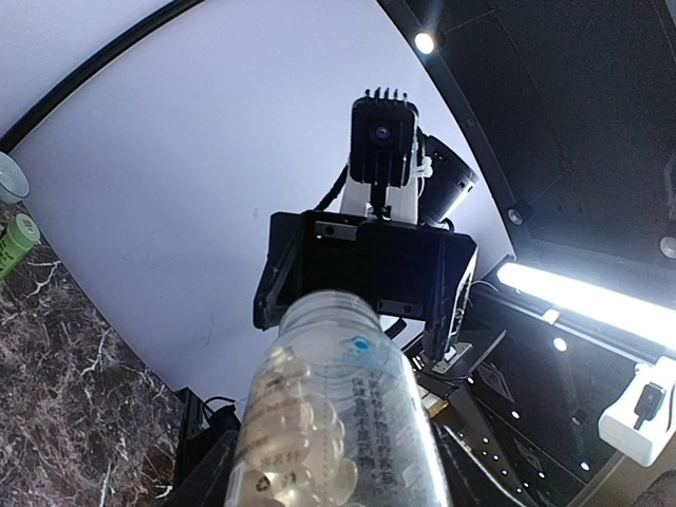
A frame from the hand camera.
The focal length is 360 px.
Question: between the spot at pixel <58, 174> and the jar at <338, 424> which is further from camera
[A] the spot at pixel <58, 174>
[B] the jar at <338, 424>
Answer: A

Question: What's the z-distance of the spot at pixel <37, 298> from the camera?
[A] 46.4 cm
[B] 89.9 cm
[C] 23.9 cm
[D] 174.5 cm
Answer: A

Question: At what distance from the camera does the spot at pixel <124, 220> appear?
[A] 69.4 cm
[B] 40.0 cm
Answer: A

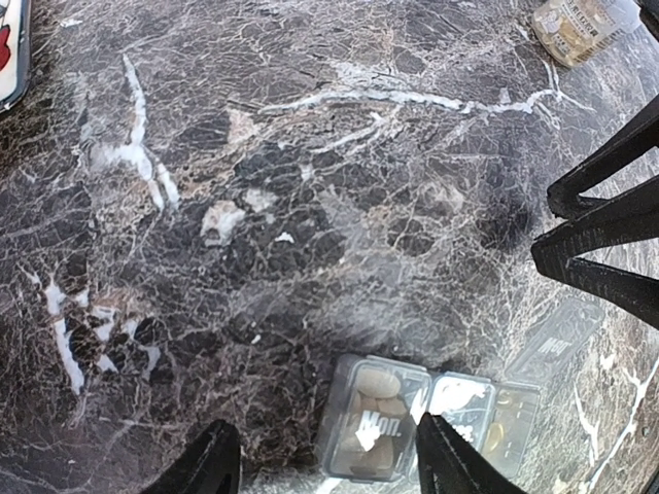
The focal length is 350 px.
Question: What's the z-distance of the containers at <379, 420> from the camera?
[A] 9.6 cm
[B] 2.0 cm
[C] 4.4 cm
[D] 20.7 cm
Answer: A

Question: At what distance from the camera does the marble table at <257, 206> appear?
[A] 51.5 cm
[B] 24.8 cm
[C] 12.0 cm
Answer: C

